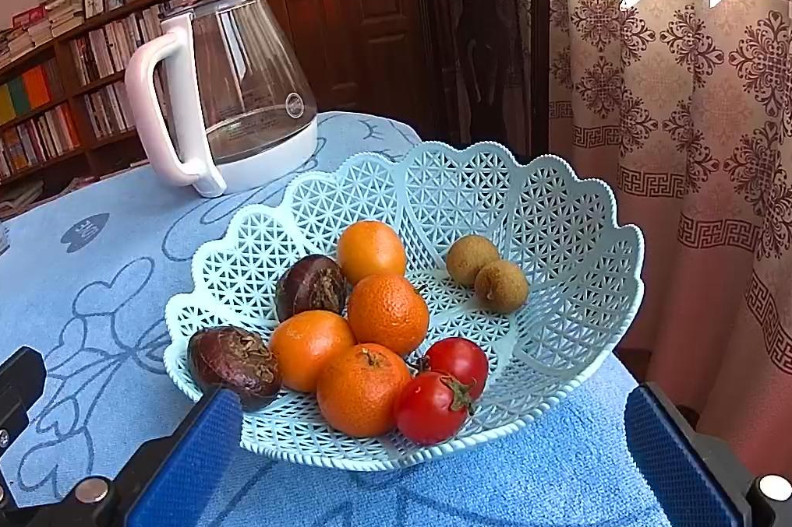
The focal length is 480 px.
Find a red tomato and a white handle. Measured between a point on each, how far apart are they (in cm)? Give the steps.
Red tomato: pixel (457, 357), depth ≈ 18.6 cm
White handle: pixel (198, 171), depth ≈ 38.5 cm
Gap across the image ≈ 24.4 cm
Depth gap = 38.5 - 18.6 = 19.9 cm
Straight-line distance = √(gap across the image² + depth gap²) = √(24.4² + 19.9²) = 31.5 cm
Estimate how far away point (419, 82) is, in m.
1.962
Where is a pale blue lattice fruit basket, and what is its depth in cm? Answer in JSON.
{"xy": [549, 220], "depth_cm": 25.1}
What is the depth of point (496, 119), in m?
1.233
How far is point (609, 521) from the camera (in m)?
0.139
